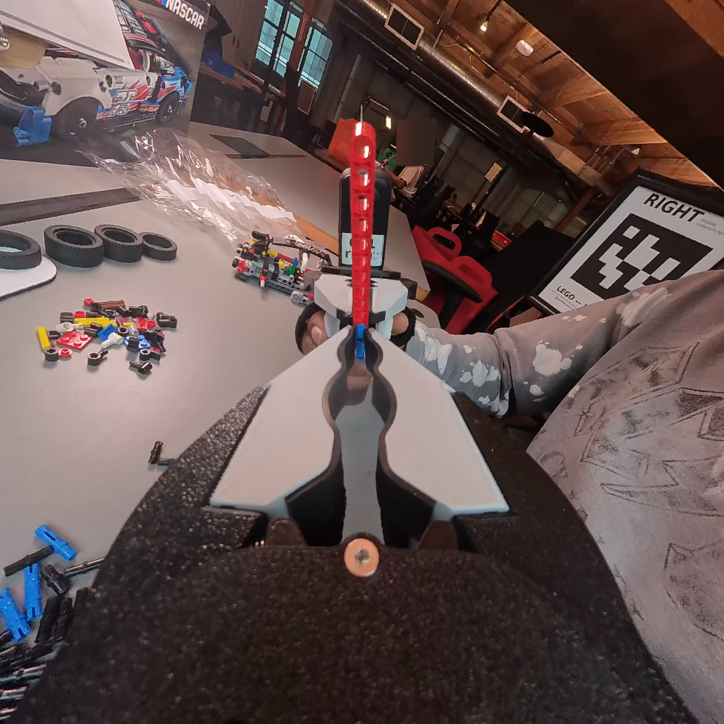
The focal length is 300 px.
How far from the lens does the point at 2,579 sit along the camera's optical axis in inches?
5.67

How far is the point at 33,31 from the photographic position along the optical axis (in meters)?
0.22

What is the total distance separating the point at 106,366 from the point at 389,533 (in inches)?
10.65

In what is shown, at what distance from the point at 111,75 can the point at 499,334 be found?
648 mm

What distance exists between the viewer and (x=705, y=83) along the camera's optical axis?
2.88m

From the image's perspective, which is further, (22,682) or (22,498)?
(22,498)

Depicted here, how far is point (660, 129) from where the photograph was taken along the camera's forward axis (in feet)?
10.71

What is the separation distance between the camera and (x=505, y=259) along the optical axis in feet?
4.30

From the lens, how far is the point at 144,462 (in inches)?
8.25

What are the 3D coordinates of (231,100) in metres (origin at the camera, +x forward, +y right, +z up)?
(3.231, -1.386, 2.782)

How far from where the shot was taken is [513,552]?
0.06 meters

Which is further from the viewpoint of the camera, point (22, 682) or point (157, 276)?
point (157, 276)

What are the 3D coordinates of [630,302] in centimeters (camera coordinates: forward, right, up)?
(36.4, 32.2, 7.1)

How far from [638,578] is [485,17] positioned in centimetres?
688.5

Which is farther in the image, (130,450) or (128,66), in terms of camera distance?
(128,66)

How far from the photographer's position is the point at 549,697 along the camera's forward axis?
0.126 ft

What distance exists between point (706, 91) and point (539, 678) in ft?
16.75
